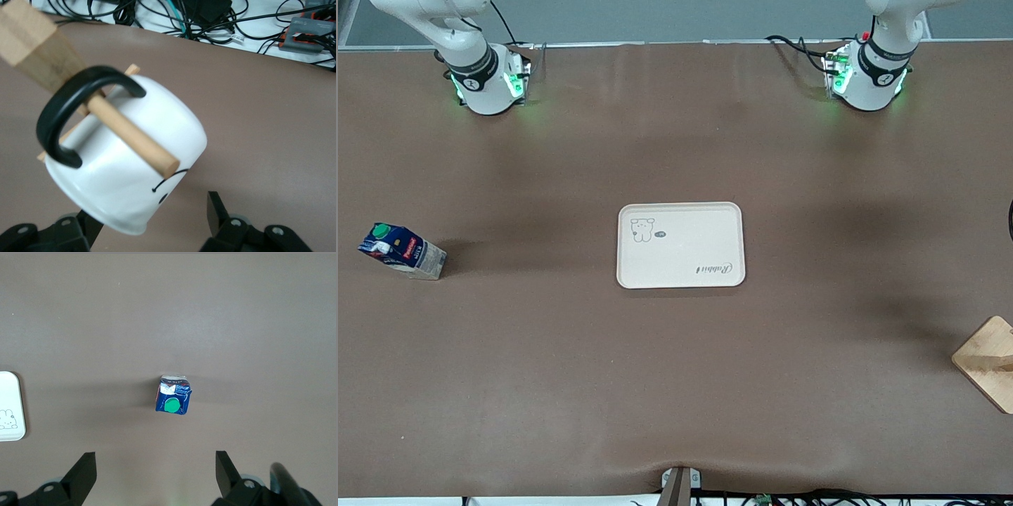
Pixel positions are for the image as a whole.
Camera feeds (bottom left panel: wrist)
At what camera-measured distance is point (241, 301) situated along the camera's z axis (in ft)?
1.97

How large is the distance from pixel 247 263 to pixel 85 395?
2.062 feet

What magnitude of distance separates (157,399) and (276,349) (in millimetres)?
417

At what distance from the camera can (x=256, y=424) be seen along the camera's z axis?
656 millimetres

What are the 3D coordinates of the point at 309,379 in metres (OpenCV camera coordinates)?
(0.446, -0.003, 0.638)

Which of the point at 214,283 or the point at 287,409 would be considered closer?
the point at 214,283

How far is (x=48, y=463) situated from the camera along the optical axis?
66.5 centimetres

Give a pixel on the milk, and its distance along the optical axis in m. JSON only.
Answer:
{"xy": [174, 395], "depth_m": 0.433}

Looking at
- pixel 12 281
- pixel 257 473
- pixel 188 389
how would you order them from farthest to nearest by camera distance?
1. pixel 257 473
2. pixel 12 281
3. pixel 188 389

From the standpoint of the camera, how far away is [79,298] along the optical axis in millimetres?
592

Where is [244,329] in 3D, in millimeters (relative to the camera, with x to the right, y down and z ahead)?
(229, -156, 613)

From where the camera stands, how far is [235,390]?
63.9cm

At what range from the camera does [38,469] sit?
66.8 centimetres

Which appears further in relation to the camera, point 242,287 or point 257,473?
point 257,473

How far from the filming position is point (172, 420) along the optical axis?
0.65 metres

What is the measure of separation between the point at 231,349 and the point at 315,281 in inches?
12.36

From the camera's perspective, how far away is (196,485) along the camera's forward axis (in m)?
0.69

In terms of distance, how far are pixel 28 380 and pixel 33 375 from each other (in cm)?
2.2
